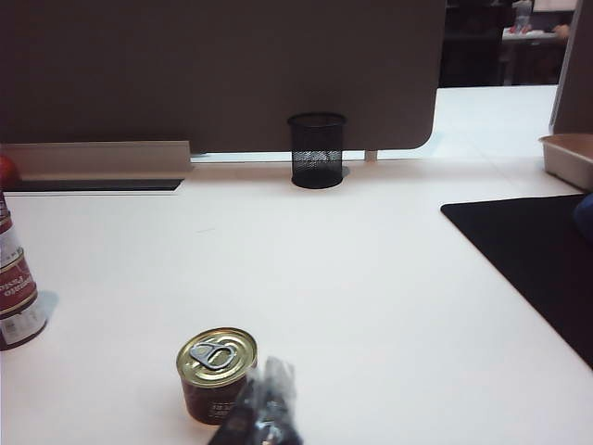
| the black mat located at (527, 250) z distance from camera (m) | 0.462 |
| pixel (175, 417) z distance from camera (m) | 0.286 |
| pixel (3, 70) z distance from camera (m) | 0.709 |
| pixel (460, 186) z distance from camera (m) | 0.635 |
